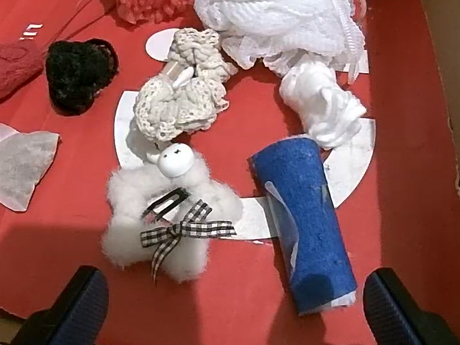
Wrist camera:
- Which side is the blue cloth @ x=288, y=168 on compared to the fluffy white sheep clip in the image, right or left?
- Right
- Suppose the fingers open to 1 cm. Is the blue cloth @ x=288, y=168 too wide to slip between them? Write 1 for yes and 0 for no.
- 1
